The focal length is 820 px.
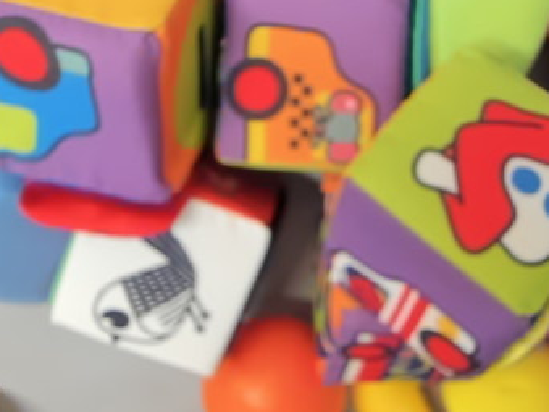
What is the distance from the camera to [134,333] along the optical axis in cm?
37.0

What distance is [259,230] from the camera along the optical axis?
0.35 metres

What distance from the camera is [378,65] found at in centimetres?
32.6

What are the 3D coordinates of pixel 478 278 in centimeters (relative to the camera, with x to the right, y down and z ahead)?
(6.3, 2.3, 25.0)

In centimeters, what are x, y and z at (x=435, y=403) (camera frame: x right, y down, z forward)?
(8.9, 11.0, 45.3)

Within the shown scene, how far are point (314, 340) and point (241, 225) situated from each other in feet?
0.29

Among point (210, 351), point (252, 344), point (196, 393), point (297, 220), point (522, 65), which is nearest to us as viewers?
point (522, 65)

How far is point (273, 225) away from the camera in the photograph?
0.37 m

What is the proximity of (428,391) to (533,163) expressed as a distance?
0.22 metres

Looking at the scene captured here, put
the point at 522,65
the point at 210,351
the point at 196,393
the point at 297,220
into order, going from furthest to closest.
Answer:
the point at 196,393 > the point at 297,220 > the point at 210,351 > the point at 522,65

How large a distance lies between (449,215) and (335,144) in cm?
9.0

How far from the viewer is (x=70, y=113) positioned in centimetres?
30.4

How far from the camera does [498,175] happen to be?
0.872 feet

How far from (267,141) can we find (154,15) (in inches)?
2.96

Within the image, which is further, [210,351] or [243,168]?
[243,168]

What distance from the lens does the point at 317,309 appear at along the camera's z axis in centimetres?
38.2

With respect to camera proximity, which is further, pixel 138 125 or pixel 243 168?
pixel 243 168

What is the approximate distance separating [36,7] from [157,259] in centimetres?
12.2

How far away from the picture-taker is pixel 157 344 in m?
0.37

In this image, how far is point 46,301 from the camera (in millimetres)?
444

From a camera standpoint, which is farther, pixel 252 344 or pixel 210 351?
pixel 252 344

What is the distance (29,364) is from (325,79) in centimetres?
25.1

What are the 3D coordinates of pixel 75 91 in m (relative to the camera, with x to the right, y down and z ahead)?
(-0.071, -0.041, 0.297)
